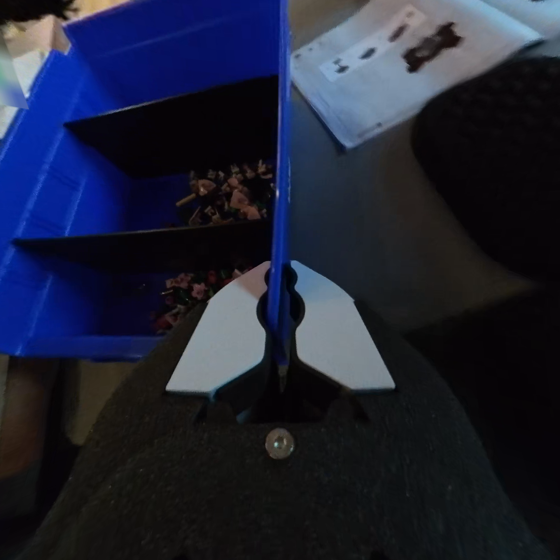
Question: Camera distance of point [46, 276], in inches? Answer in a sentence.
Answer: The range from the camera to point [46, 276] is 7.3 in.

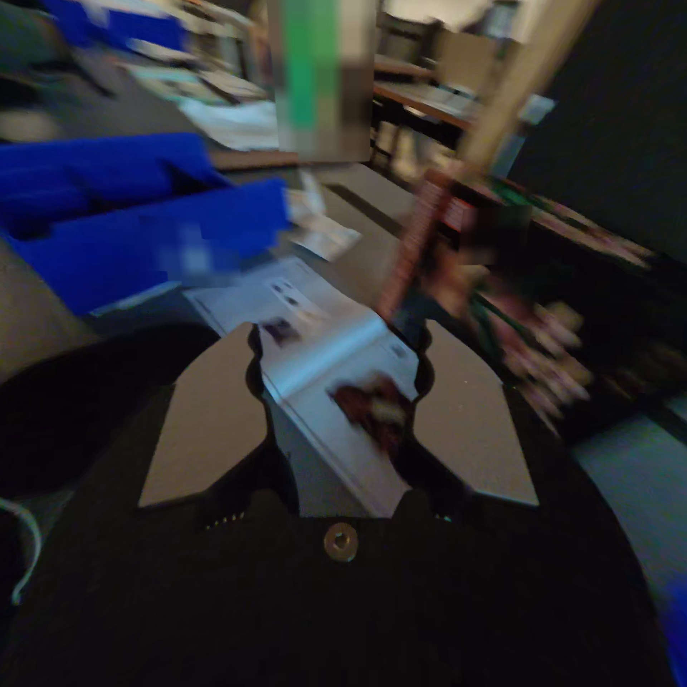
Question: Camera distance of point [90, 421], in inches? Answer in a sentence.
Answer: The range from the camera to point [90, 421] is 9.2 in.

